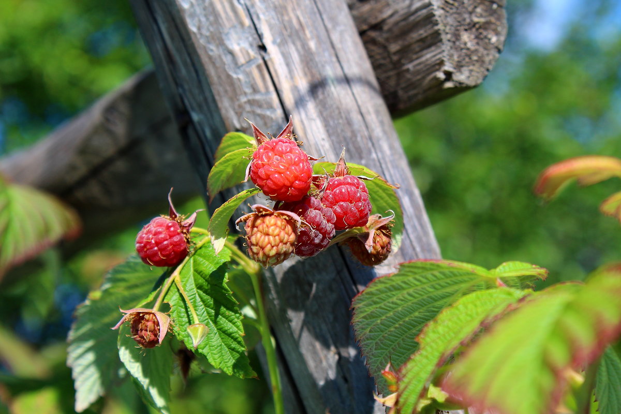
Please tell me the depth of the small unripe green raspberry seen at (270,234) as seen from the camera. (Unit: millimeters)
161 millimeters
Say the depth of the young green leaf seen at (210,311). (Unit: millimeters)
185 millimeters
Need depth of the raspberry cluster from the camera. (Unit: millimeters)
168 millimeters
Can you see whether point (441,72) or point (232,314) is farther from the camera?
Point (441,72)
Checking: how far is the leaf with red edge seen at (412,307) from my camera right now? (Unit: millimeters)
180 millimeters
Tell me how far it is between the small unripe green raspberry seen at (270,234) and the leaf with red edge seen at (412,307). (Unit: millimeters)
53 millimeters
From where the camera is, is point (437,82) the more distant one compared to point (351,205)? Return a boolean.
True
